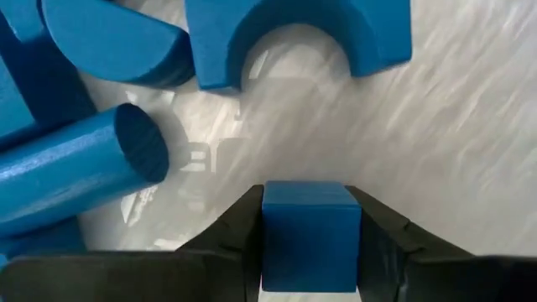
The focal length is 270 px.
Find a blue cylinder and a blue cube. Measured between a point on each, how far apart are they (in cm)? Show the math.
Blue cylinder: pixel (75, 175), depth ≈ 7.8 cm
Blue cube: pixel (310, 239), depth ≈ 8.2 cm
Offset in the image plane ≈ 7.2 cm
Depth offset = 8.2 - 7.8 = 0.4 cm
Straight-line distance = √(offset in the image plane² + depth offset²) = √(7.2² + 0.4²) = 7.2 cm
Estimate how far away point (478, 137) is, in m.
0.10
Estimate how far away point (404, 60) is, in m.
0.07
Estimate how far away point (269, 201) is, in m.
0.08
